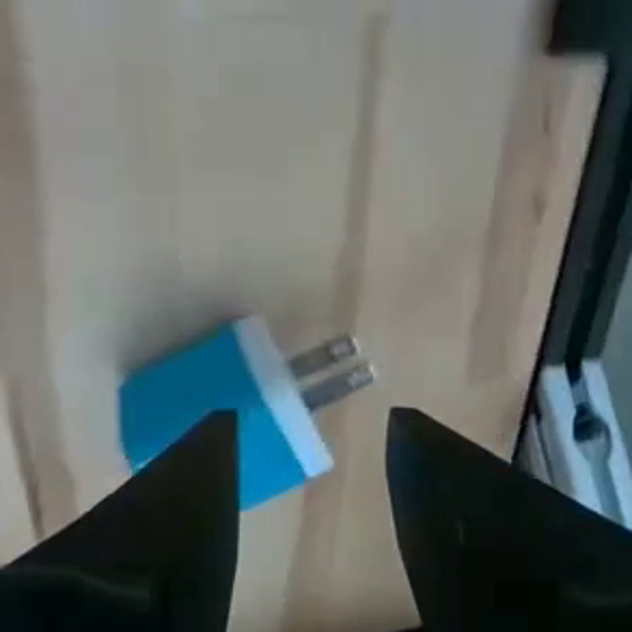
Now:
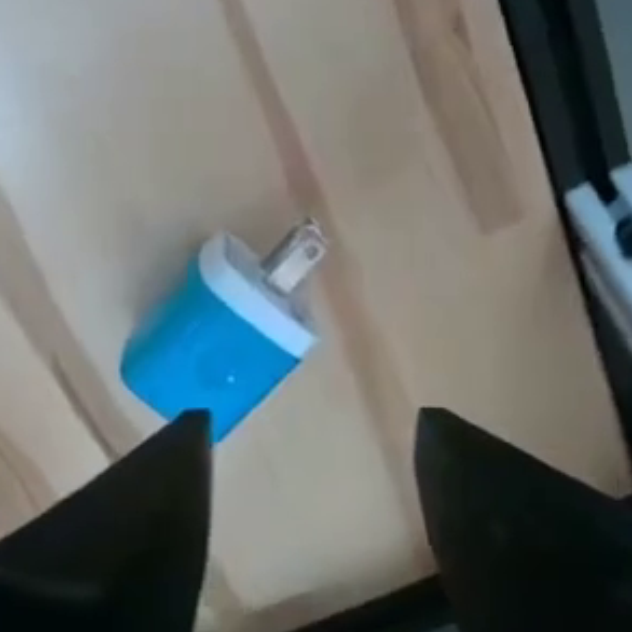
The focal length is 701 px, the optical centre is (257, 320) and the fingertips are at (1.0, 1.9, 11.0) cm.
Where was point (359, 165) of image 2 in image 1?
[402, 291]
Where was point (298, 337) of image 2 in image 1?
[316, 454]
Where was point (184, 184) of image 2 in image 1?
[238, 256]
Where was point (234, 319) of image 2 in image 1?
[259, 401]
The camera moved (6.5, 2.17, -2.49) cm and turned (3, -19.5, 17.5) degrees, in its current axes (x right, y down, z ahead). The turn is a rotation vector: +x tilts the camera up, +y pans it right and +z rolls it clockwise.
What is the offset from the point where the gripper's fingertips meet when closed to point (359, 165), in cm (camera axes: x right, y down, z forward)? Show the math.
Match in image 1: (402, 291)
Lens distortion: small
Corrected for the turn = (402, 291) rotated by (-3, 19.5, -17.5) degrees = (663, 238)
Parallax in x = 663 - 359 = 304 px
Pixels from centre = 663 - 257 = 406 px
Depth = (focal length × move right - pixels from centre × move ahead) / parallax = (701 × 6.5 - 406 × (-2.49)) / 304 = (4556.5 - (-1010.94)) / 304 = 5567.44 / 304 = 18.3 cm
Right of the camera = (x - centre x) × depth / focal length = (359 - 257) × 18.3 / 701 = 2.7 cm
Down from the camera = (y - centre y) × depth / focal length = (165 - 320) × 18.3 / 701 = -4.0 cm
From the fingertips = (right, down, depth) - fingertips = (2.7, -4.0, 18.3) - (1.0, 1.9, 11.0) = (1.7, -5.9, 7.3) cm
Between the fingers? no
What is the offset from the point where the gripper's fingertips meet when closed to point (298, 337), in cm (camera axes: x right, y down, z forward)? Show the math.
Match in image 1: (316, 454)
Lens distortion: small
Corrected for the turn = (316, 454) rotated by (-3, 19.5, -17.5) degrees = (622, 442)
Parallax in x = 622 - 298 = 324 px
Pixels from centre = 622 - 257 = 365 px
Depth = (focal length × move right - pixels from centre × move ahead) / parallax = (701 × 6.5 - 365 × (-2.49)) / 324 = (4556.5 - (-908.85)) / 324 = 5465.35 / 324 = 16.9 cm
Right of the camera = (x - centre x) × depth / focal length = (298 - 257) × 16.9 / 701 = 1.0 cm
Down from the camera = (y - centre y) × depth / focal length = (337 - 320) × 16.9 / 701 = 0.4 cm
From the fingertips = (right, down, depth) - fingertips = (1.0, 0.4, 16.9) - (1.0, 1.9, 11.0) = (0.0, -1.5, 5.9) cm
Between the fingers? no
